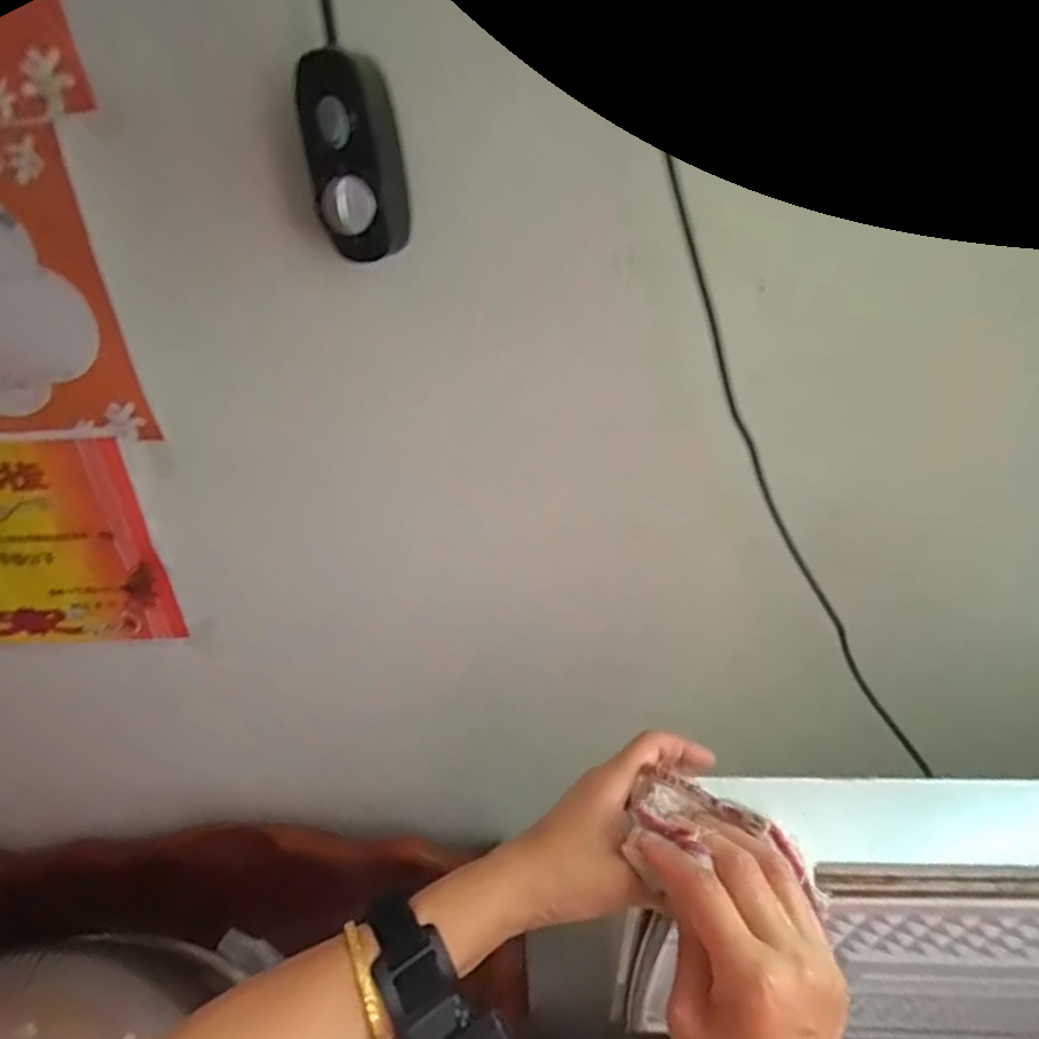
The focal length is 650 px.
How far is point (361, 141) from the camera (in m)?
0.358
